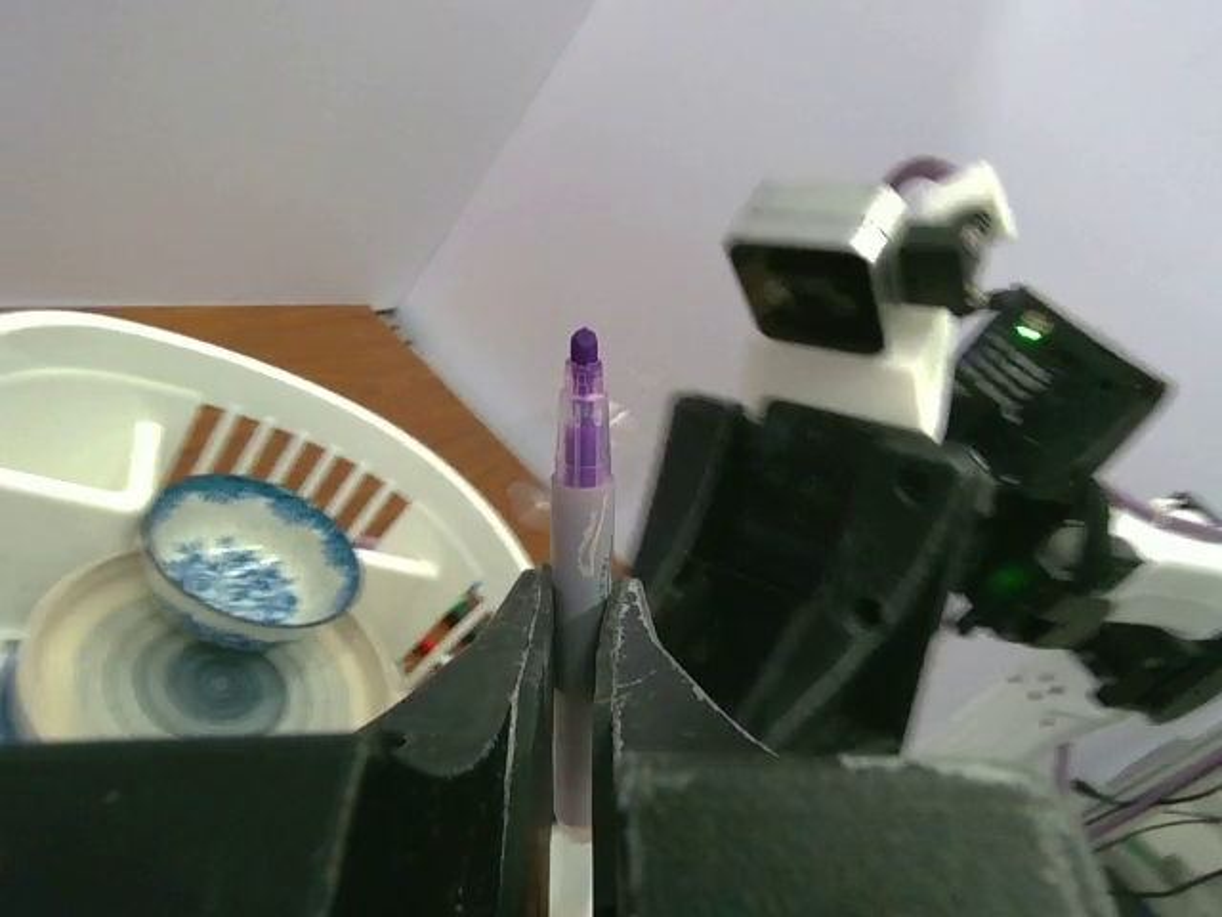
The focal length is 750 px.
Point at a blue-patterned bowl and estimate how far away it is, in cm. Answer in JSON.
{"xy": [252, 568], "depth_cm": 45.5}
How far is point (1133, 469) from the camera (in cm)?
74.3
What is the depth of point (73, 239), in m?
0.588
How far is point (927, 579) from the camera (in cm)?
18.1
